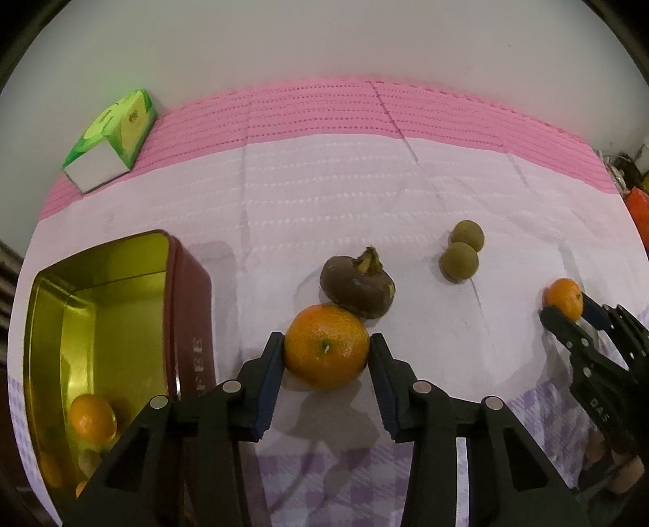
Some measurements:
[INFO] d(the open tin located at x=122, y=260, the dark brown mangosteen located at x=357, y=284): 146 millimeters
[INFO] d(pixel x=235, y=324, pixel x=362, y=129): 209 millimeters
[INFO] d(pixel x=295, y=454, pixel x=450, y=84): 465 millimeters
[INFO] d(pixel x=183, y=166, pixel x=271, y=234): 132 millimeters
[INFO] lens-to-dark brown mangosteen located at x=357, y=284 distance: 114 millimeters
